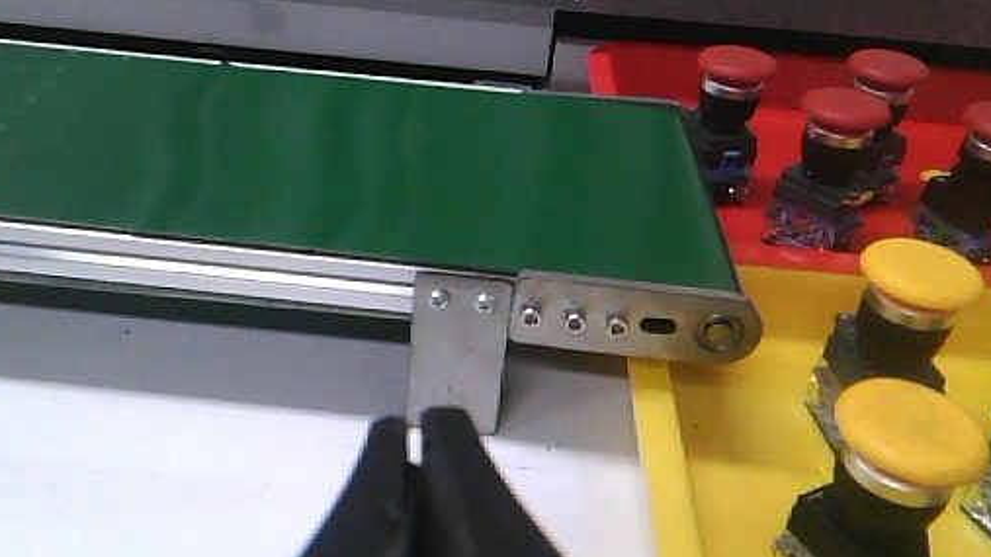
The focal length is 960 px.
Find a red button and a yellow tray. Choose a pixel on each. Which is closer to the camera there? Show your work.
Red button: pixel (739, 67), depth ≈ 46.8 cm
Yellow tray: pixel (732, 438), depth ≈ 35.6 cm
Compare the depths: 35.6 < 46.8
Closer to the camera: yellow tray
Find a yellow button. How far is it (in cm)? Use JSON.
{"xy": [900, 425], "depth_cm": 25.5}
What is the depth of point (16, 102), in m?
0.410
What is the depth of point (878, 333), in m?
0.328
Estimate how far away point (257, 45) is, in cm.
64.6
